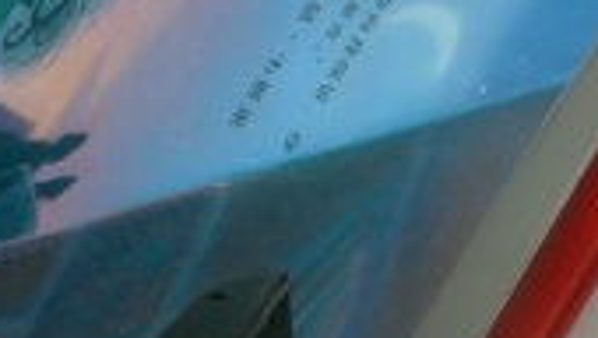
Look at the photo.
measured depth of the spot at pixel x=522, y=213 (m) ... 0.125
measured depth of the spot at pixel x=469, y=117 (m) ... 0.131
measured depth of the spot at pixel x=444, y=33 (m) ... 0.145
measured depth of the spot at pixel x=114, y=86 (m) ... 0.202
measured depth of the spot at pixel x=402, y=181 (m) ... 0.133
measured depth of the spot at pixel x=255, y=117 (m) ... 0.165
